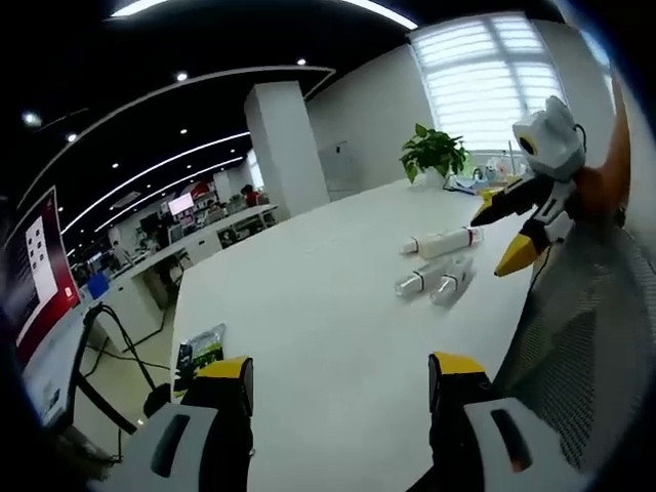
| camera-to-point (176, 229) distance | 281.4 centimetres. |
| which farther point (434, 112) vs point (214, 260) | Point (434, 112). |
| point (461, 131) depth (from camera) | 184.9 centimetres. |
| viewer distance to point (455, 278) | 29.9 centimetres. |
| Euclidean distance point (461, 131) to point (467, 282) | 244.5 centimetres. |
| dist point (434, 112) to point (405, 397) | 280.4 centimetres. |
| direct distance point (455, 278)–point (214, 260) | 93.9 centimetres. |
| point (405, 397) compared to point (467, 282), nearer | Point (405, 397). |
